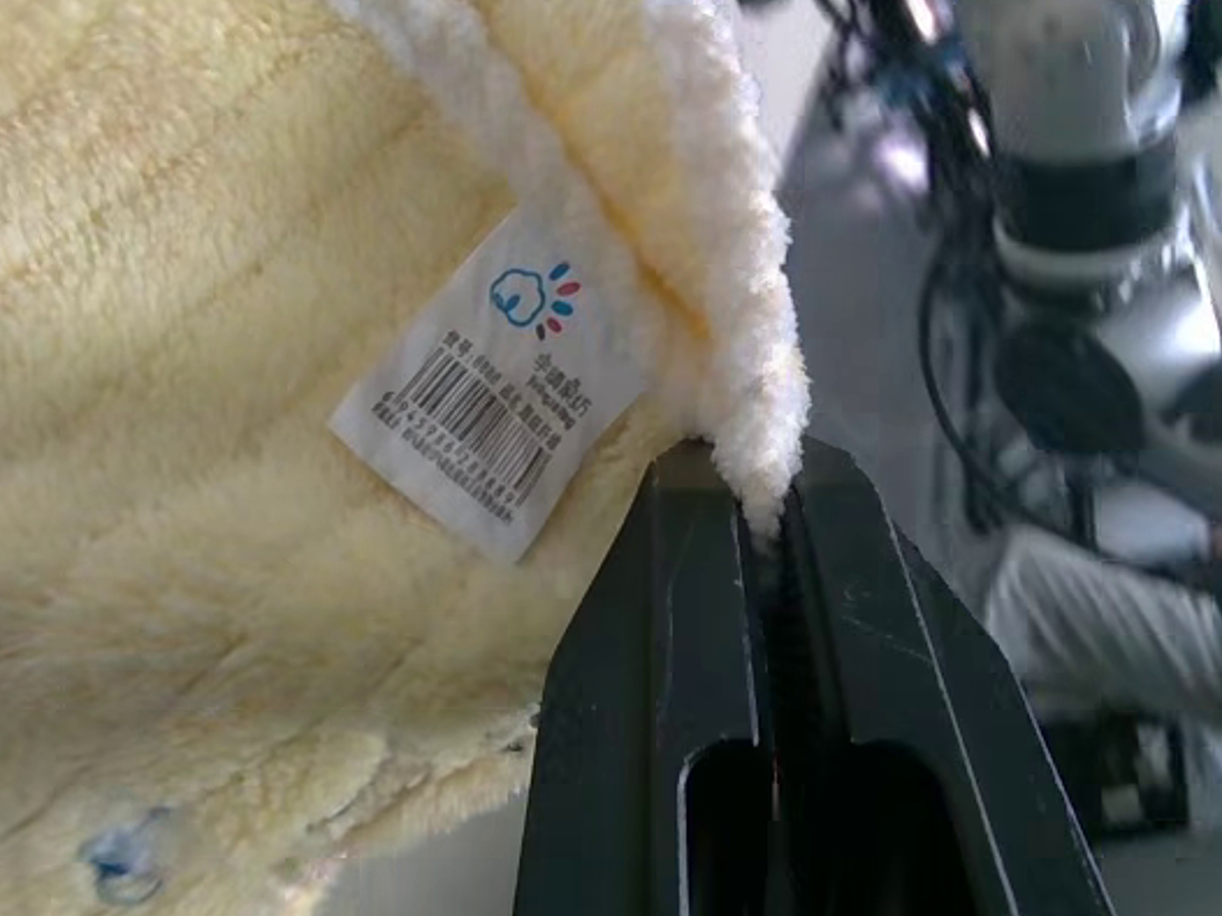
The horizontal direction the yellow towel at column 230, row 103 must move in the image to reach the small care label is right.
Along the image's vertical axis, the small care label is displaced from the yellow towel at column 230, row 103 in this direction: down.
